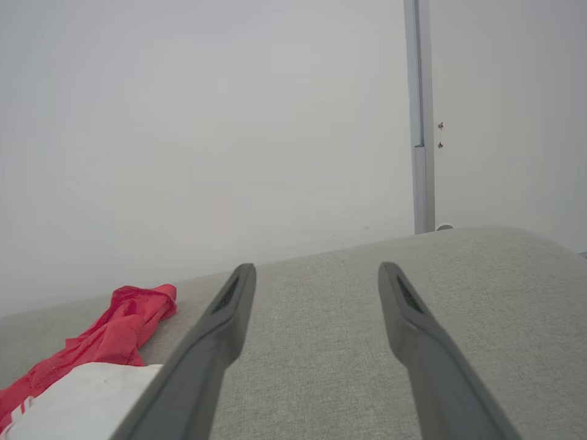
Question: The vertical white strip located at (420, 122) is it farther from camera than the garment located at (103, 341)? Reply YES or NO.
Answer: YES.

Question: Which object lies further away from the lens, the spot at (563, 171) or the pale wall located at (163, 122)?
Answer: spot at (563, 171)

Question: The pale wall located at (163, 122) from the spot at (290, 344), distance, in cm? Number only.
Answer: 42.7

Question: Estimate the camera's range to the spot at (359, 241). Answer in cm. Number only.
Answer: 62.8

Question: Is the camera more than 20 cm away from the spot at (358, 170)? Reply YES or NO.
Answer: YES.

